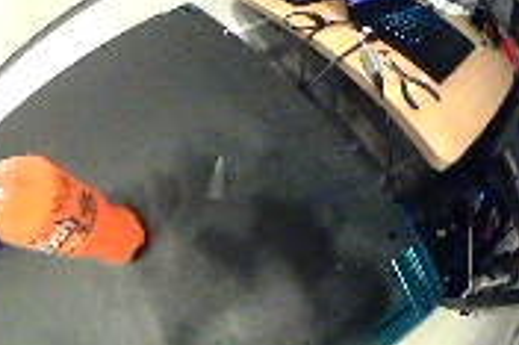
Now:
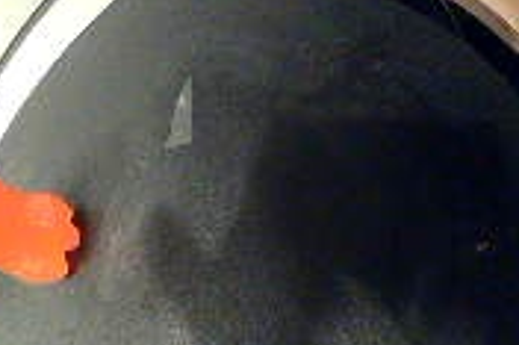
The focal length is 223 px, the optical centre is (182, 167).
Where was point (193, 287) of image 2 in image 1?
[222, 270]
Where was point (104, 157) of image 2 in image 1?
[159, 190]
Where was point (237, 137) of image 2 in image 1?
[249, 200]
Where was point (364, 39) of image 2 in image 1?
[324, 160]
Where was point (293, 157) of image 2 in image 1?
[274, 217]
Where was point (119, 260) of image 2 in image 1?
[176, 256]
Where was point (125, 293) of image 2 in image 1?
[181, 274]
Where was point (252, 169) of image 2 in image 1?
[254, 219]
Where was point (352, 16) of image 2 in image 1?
[324, 140]
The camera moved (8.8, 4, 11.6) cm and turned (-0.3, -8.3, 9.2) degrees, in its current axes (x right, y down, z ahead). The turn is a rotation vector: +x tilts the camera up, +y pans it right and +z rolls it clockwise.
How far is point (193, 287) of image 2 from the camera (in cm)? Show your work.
Match in image 1: (222, 270)
Lens distortion: too large to triangulate
Depth by eye ≈ 10.5 cm
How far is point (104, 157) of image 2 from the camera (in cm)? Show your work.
Match in image 1: (159, 190)
Lens distortion: small
Without the rotation = (159, 190) rotated by (0.3, 8.3, -9.2) degrees = (195, 190)
Shift in x = 195 - 104 = 91 px
Pixels from centre = 195 - 182 = 13 px
Depth = (focal length × move right - pixels from centre × move ahead) / shift = (223 × 8.8 - 13 × 11.6) / 91 = (1962.4 - 150.8) / 91 = 1811.6 / 91 = 19.9 cm
